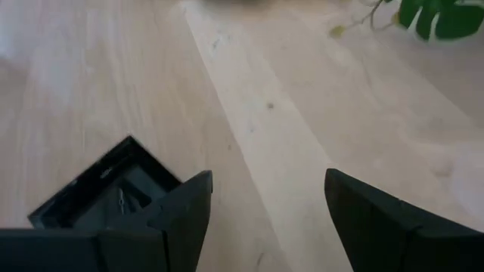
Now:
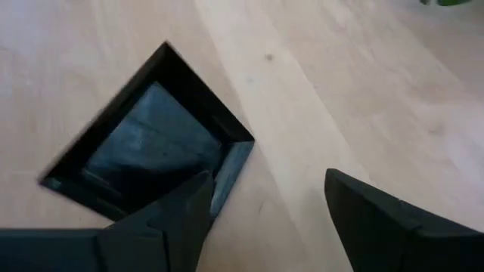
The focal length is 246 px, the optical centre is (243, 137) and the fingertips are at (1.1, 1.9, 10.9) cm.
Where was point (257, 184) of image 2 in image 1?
[257, 236]
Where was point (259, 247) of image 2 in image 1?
out of view
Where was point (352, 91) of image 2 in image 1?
[353, 135]
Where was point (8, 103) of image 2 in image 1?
[41, 161]
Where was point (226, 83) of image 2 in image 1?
[229, 135]
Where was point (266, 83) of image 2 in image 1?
[267, 132]
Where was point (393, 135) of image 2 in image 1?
[397, 180]
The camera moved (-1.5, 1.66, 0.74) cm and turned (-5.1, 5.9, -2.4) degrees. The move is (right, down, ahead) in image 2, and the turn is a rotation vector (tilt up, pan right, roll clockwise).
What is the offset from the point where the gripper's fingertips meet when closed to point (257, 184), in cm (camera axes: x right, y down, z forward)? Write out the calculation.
Match in image 1: (257, 236)
Lens distortion: small
With the camera's turn undone = (257, 236) rotated by (5.1, -5.9, 2.4) degrees = (228, 211)
Parallax in x = 228 - 257 = -29 px
Pixels from centre = 228 - 243 = -15 px
Depth = (focal length * move right - pixels from centre * move ahead) / parallax = (246 * (-1.5) - (-15) * 0.74) / (-29) = (-369 - (-11.1)) / (-29) = -357.9 / (-29) = 12.3 cm
Right of the camera = (x - centre x) * depth / focal length = (257 - 243) * 12.3 / 246 = 0.7 cm
Down from the camera = (y - centre y) * depth / focal length = (184 - 137) * 12.3 / 246 = 2.4 cm
From the fingertips = (right, down, depth) - fingertips = (0.7, 2.4, 12.3) - (1.1, 1.9, 10.9) = (-0.4, 0.5, 1.4) cm
Would the fingertips close on that exact spot? maybe
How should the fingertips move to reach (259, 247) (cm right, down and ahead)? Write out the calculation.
Match in image 1: out of view, so can't triangulate
Depth: about 10.9 cm
Right of the camera = (x - centre x) * depth / focal length = (259 - 243) * 10.9 / 246 = 0.7 cm
Down from the camera = (y - centre y) * depth / focal length = (247 - 137) * 10.9 / 246 = 4.9 cm
From the fingertips = (right, down, depth) - fingertips = (0.7, 4.9, 10.9) - (1.1, 1.9, 10.9) = (-0.4, 3.0, 0.0) cm
Would the fingertips close on that exact spot? no
